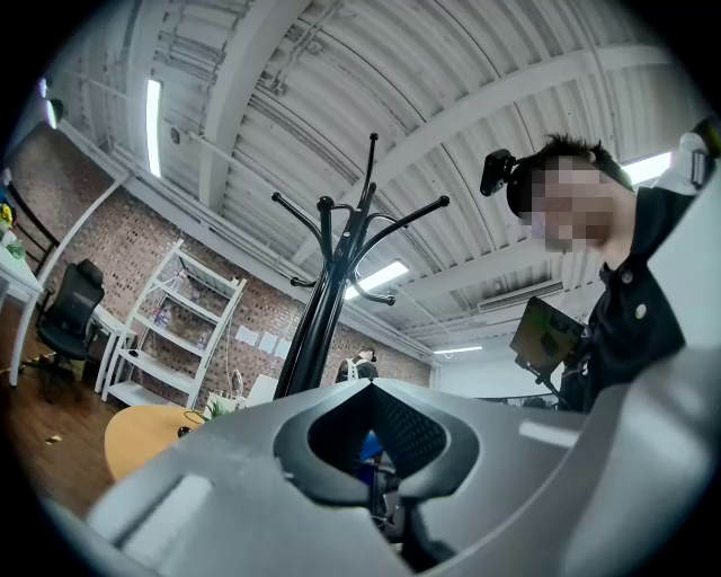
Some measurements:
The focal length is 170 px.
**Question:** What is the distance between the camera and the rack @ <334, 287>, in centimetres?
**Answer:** 27.3 cm.

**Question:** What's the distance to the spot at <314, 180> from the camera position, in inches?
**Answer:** 66.4 in.

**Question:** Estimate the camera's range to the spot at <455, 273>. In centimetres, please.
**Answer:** 230.5 cm.

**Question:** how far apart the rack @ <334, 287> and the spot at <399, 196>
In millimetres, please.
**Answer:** 1818 mm.

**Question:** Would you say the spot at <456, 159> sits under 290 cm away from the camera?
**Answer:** Yes.

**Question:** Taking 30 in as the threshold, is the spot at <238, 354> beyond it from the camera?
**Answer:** Yes.

